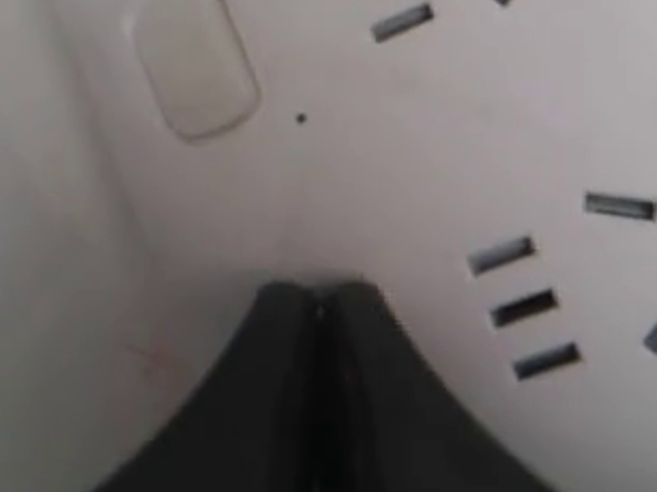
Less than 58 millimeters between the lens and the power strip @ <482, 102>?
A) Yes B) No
B) No
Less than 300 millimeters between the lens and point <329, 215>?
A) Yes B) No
A) Yes
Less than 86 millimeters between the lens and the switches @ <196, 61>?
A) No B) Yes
A) No
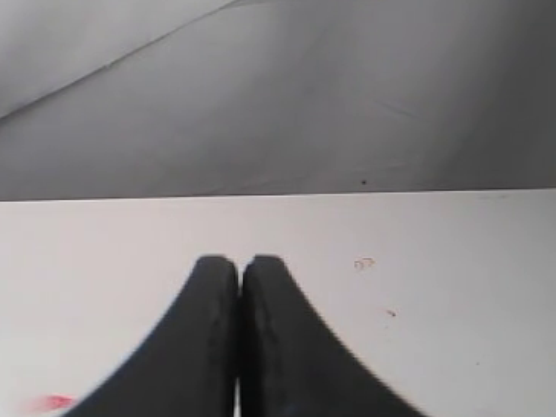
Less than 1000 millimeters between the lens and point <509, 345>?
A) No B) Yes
B) Yes
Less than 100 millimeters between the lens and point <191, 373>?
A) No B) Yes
B) Yes
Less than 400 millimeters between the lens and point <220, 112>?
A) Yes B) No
B) No
